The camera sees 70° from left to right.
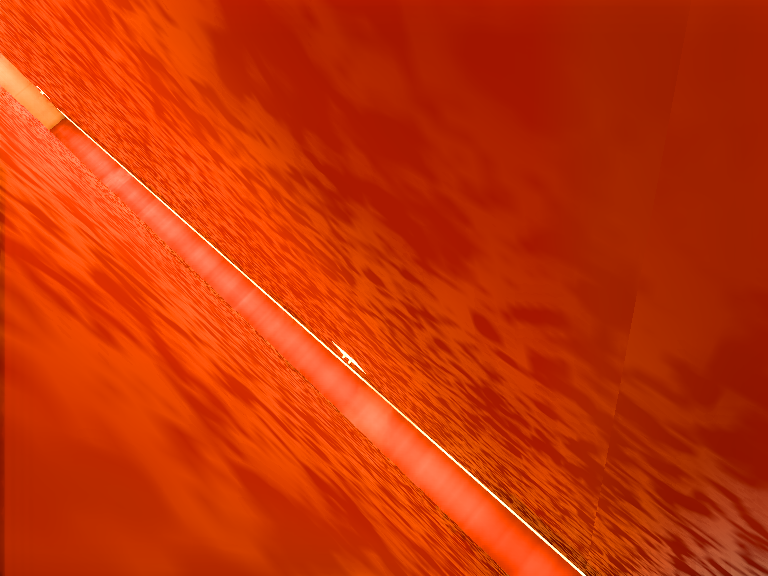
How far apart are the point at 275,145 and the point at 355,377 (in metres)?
1.22

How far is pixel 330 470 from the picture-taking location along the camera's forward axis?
0.822 feet

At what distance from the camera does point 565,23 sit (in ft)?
0.31

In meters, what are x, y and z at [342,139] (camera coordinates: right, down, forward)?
(-0.016, -0.059, 0.215)

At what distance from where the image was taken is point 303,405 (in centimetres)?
48.2

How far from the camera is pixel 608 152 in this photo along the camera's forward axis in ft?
0.37

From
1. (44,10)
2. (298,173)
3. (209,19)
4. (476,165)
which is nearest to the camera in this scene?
(476,165)

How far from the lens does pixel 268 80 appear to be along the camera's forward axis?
22.4 cm

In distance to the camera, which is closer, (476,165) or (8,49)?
(476,165)

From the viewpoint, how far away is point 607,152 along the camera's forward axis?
11.2cm

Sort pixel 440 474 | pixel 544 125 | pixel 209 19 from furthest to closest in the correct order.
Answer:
1. pixel 440 474
2. pixel 209 19
3. pixel 544 125

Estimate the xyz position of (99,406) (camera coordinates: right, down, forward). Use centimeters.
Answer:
(-4.6, 1.9, 8.7)

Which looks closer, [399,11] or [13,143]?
[399,11]

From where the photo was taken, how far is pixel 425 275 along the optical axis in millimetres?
276

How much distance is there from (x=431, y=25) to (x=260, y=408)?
0.17 metres

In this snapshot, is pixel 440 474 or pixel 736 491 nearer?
pixel 736 491

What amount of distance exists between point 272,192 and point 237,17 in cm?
20.3

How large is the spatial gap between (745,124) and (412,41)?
7.6cm

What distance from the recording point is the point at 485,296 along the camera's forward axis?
235 millimetres

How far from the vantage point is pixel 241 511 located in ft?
0.33

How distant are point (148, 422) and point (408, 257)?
0.19 m

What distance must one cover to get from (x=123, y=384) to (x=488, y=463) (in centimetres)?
71.3

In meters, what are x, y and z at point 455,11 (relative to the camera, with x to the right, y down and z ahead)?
(0.015, -0.057, 0.113)
